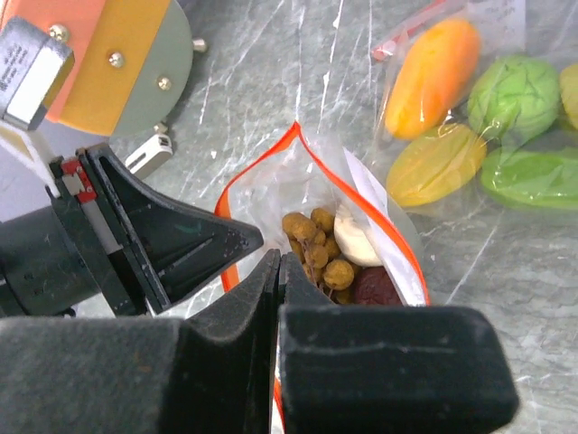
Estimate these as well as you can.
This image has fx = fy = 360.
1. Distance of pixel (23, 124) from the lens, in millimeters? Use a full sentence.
In camera coordinates, pixel (23, 124) has a depth of 153 millimeters.
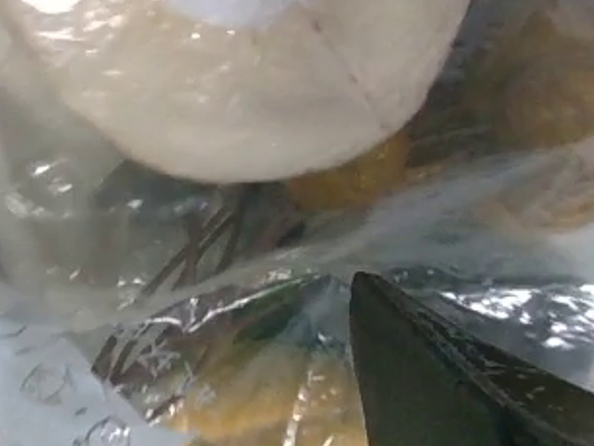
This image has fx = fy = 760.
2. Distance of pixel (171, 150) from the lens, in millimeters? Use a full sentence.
In camera coordinates, pixel (171, 150) has a depth of 119 millimeters.
